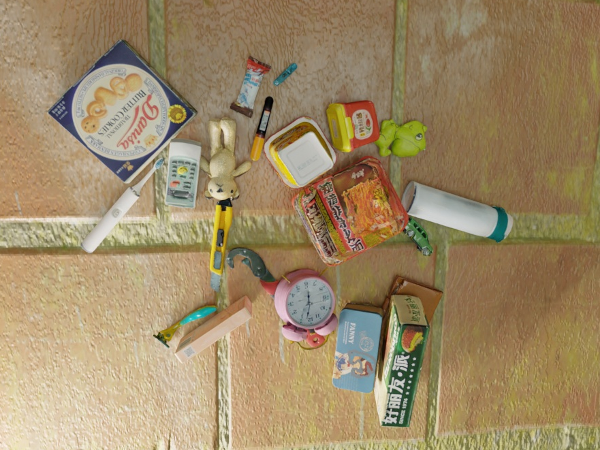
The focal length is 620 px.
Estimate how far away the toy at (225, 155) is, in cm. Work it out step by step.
Opposite edges: (219, 119), (231, 200)
Physical size ~ 14.9 cm
Size in pixels = sqrt((231 - 219)**2 + (200 - 119)**2) = 82 px
Depth = focal length * physical size / size in pixels = 620 * 14.9 / 82 = 112.7 cm
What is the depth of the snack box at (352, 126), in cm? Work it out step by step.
Opposite edges: (328, 126), (378, 126)
Physical size ~ 9.5 cm
Size in pixels = 378 - 328 = 50 px
Depth = focal length * physical size / size in pixels = 620 * 9.5 / 50 = 117.8 cm
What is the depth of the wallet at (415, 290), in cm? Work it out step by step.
Opposite edges: (387, 293), (435, 310)
Physical size ~ 10.4 cm
Size in pixels = sqrt((435 - 387)**2 + (310 - 293)**2) = 51 px
Depth = focal length * physical size / size in pixels = 620 * 10.4 / 51 = 126.4 cm
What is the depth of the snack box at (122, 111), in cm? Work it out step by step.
Opposite edges: (83, 75), (161, 150)
Physical size ~ 19.3 cm
Size in pixels = sqrt((161 - 83)**2 + (150 - 75)**2) = 108 px
Depth = focal length * physical size / size in pixels = 620 * 19.3 / 108 = 110.8 cm
